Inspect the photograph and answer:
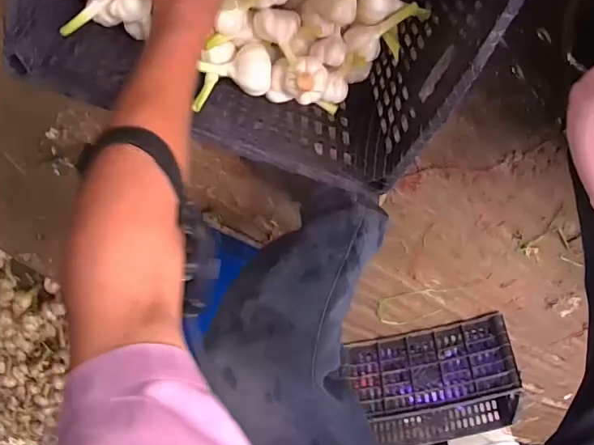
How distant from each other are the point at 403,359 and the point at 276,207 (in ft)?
1.797

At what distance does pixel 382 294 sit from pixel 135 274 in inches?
33.93

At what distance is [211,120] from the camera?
0.499 m

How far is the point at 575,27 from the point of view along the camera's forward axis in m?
0.599

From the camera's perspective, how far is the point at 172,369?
23.2 centimetres

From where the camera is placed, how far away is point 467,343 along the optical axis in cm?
113.0

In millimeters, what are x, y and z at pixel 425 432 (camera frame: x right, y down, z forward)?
(337, 590, 1252)

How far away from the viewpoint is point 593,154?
0.289 metres

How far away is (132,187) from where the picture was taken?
280 millimetres

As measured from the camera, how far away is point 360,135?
563 mm

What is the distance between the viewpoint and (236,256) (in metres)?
0.850

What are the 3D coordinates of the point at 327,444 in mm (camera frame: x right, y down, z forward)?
(26, 208, 429)

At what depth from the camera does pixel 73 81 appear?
461mm

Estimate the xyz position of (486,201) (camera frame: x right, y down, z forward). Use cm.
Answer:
(34.7, -3.1, 87.6)
